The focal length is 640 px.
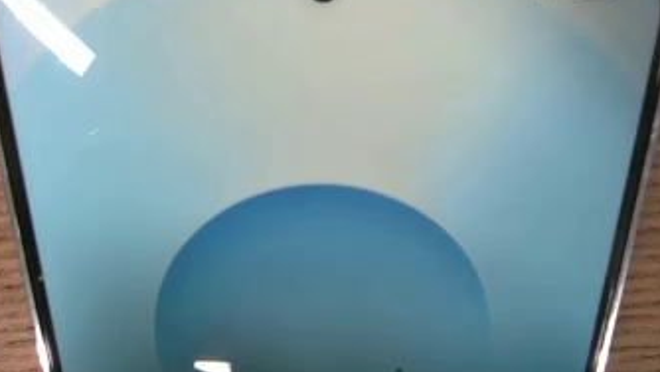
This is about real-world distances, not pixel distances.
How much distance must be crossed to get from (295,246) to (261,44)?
23 mm

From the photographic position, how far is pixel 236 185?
7.1cm

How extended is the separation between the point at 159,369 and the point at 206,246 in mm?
18

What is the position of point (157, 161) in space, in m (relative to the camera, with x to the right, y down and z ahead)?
(-0.019, -0.003, 0.070)

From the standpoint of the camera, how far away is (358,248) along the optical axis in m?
0.074

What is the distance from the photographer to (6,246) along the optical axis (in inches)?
3.27

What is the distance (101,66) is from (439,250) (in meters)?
0.042

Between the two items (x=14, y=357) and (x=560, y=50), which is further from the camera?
(x=14, y=357)

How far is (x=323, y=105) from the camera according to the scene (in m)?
0.068

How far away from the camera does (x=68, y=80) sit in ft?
0.220

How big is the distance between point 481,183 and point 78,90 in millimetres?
44

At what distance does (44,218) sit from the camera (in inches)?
2.83

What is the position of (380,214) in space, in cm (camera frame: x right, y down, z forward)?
(0.6, 0.3, 7.3)

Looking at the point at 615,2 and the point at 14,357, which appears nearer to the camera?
the point at 615,2

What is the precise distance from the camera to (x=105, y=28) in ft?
0.214

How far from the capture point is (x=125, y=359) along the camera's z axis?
0.256ft

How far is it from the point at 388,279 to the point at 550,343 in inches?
0.88

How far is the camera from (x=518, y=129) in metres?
0.069

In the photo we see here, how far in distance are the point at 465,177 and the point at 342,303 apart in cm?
2.1

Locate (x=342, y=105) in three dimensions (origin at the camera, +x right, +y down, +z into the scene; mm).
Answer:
(1, -8, 68)
